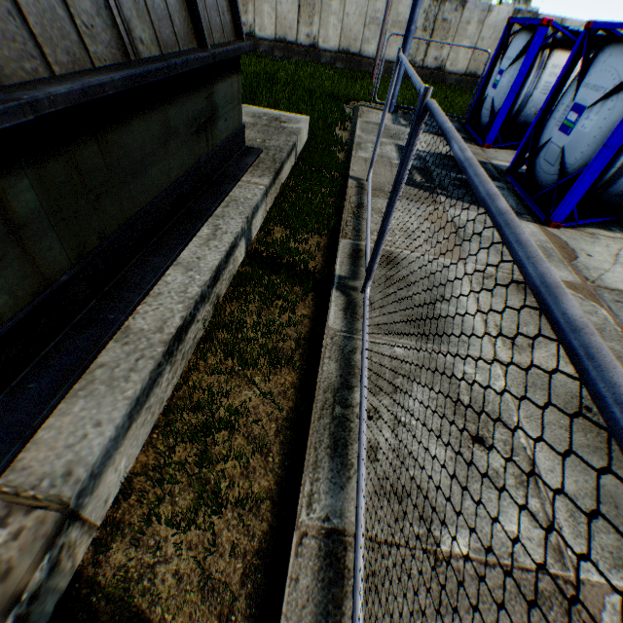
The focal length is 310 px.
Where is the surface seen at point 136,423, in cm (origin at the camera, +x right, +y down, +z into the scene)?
(-127, 82, 226)

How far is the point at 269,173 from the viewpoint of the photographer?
5.15 meters

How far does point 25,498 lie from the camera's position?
1.71m

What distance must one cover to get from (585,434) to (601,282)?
129 inches

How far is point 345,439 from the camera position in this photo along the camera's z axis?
2648 mm

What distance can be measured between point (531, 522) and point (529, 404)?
1144 millimetres

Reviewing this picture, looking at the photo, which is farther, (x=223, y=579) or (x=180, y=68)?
(x=180, y=68)

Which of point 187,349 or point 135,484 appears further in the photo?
point 187,349

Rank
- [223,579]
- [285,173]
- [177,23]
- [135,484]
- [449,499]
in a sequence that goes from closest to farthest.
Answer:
[449,499] → [223,579] → [135,484] → [177,23] → [285,173]

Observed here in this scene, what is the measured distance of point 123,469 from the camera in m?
2.19

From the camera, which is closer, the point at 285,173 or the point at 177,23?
the point at 177,23

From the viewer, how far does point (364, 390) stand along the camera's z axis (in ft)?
9.16

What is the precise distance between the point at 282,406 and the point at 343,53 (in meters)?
21.7

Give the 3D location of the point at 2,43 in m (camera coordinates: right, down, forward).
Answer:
(-1.73, -1.50, 1.74)

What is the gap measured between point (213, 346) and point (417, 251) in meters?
3.46

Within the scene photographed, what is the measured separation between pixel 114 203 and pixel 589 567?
467 centimetres

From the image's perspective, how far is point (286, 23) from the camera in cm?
1734

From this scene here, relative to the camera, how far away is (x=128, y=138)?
2777 mm

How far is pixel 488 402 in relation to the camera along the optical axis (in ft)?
10.2

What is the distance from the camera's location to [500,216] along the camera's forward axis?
1010mm

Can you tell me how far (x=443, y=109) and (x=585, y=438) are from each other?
47.0 feet

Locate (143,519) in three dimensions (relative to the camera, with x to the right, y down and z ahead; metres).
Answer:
(-1.20, 1.49, 2.23)

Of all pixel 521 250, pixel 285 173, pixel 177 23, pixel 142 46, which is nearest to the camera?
pixel 521 250
